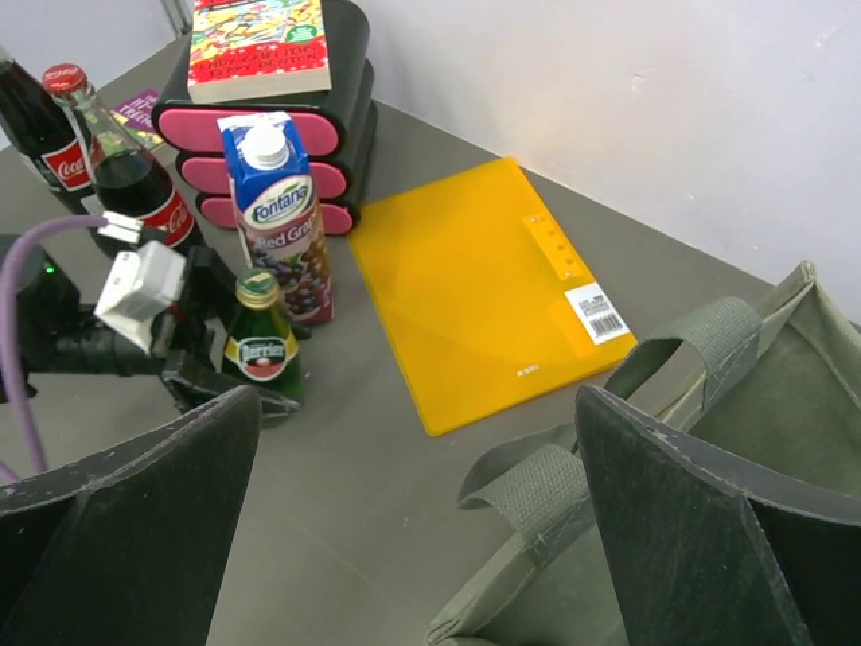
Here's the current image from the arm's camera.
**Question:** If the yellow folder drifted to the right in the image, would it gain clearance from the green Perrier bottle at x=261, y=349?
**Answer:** Yes.

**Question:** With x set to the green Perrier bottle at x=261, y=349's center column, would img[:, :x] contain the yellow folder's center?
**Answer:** No.

